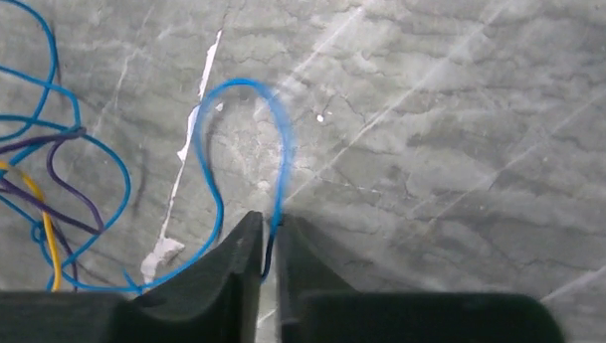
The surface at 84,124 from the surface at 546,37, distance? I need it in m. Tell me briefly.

The 3D distance between the surface at 84,124 and the surface at 546,37 comes to 0.164 m.

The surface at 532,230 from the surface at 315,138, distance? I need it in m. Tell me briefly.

The 3D distance between the surface at 532,230 and the surface at 315,138 comes to 0.071 m.

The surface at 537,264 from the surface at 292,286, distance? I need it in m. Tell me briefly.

The 3D distance between the surface at 537,264 and the surface at 292,286 comes to 0.089 m.

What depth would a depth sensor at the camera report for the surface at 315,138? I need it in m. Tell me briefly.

Looking through the camera, the surface at 315,138 is about 0.143 m away.

